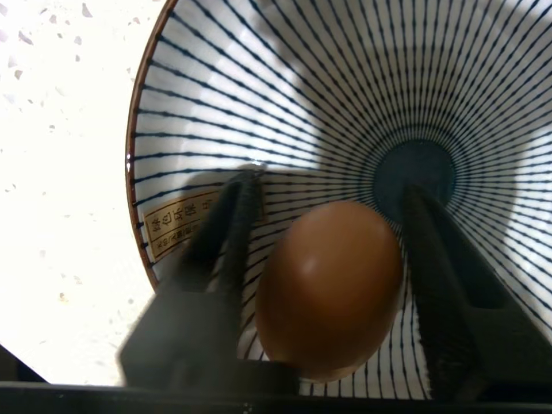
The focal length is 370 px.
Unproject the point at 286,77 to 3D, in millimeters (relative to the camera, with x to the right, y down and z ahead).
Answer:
(3, -41, 119)

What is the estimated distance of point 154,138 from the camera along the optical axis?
0.347 feet

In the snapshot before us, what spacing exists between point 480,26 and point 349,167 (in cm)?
6.1

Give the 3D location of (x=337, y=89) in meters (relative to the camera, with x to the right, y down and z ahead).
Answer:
(0.020, -0.038, 0.121)

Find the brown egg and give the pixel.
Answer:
[330, 287]

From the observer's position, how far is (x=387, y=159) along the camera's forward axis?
12.8cm

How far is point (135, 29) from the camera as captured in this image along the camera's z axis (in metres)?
0.12

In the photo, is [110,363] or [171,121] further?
[110,363]

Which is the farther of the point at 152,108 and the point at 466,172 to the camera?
the point at 466,172

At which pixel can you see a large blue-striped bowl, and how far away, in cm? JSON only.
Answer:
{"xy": [499, 87], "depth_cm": 12.2}

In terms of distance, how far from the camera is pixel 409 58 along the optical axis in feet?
0.39

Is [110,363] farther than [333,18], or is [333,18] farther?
[110,363]

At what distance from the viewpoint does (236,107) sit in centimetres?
11.7

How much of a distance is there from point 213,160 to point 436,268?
7.3 centimetres

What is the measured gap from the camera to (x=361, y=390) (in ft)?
0.45

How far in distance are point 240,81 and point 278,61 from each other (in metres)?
0.01

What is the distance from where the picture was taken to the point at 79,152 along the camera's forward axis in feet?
0.43

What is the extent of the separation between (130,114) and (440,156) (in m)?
0.10

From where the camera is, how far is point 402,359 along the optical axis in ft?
0.46
